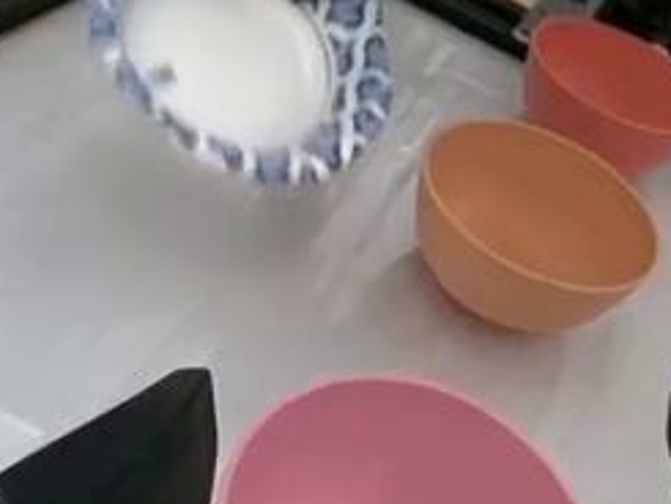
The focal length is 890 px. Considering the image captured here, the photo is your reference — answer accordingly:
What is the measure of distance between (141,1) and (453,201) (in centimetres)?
22.2

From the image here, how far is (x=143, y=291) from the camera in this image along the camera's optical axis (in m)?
0.48

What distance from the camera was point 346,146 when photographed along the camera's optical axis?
47.6 cm

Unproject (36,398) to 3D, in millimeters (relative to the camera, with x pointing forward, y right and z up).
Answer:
(416, -139, -68)

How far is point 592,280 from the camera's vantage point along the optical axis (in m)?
0.55

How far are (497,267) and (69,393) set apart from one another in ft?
0.74

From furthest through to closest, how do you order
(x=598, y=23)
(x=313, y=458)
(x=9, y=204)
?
(x=598, y=23) → (x=9, y=204) → (x=313, y=458)

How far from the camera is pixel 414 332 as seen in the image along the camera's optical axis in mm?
519

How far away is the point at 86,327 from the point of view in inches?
17.86

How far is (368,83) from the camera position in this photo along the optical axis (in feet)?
1.66

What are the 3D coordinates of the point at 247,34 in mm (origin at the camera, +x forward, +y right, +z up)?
(503, -49, 123)

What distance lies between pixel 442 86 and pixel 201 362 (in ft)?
1.21

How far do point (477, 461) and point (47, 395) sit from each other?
0.663 feet

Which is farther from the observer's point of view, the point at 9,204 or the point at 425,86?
the point at 425,86

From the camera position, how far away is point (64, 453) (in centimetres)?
8.3

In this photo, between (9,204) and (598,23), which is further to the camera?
(598,23)

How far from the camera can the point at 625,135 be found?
616mm

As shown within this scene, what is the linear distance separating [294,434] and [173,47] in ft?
0.76

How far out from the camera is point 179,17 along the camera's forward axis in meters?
0.48

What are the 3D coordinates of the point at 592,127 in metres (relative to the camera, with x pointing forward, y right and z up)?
(0.626, 0.183, 0.089)

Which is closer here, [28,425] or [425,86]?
[28,425]

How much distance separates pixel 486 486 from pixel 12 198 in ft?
1.02

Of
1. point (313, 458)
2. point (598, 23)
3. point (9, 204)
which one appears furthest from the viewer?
point (598, 23)
